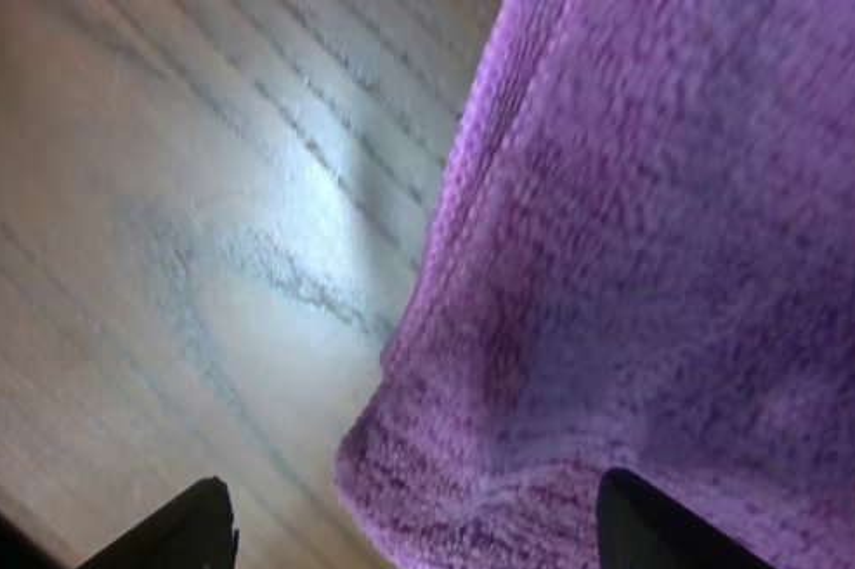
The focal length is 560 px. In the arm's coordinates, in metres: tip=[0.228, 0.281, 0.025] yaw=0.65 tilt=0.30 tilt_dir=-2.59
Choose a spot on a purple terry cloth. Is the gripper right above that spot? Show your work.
Purple terry cloth: at (682, 321)
Spot straight below the gripper: (412, 490)
Offset right in the picture ≈ 0.040 m
Offset up in the picture ≈ 0.033 m
Picture right, in the arm's axes = (cos(yaw), sin(yaw)) = (cos(0.65), sin(0.65)) = (0.796, 0.605)
Picture up, in the arm's axes = (-sin(yaw), cos(yaw)) = (-0.605, 0.796)
Move = offset right × picture right + offset up × picture up = 0.040 × (0.796, 0.605) + 0.033 × (-0.605, 0.796) = (0.012, 0.050) m
Goal = tip + move = (0.228, 0.281) + (0.012, 0.050) = (0.240, 0.331) m
Length of the move = √(0.012² + 0.050²) = 0.051 m
Lined up (within 0.02 m)? 0.051 ≥ 0.02, so no
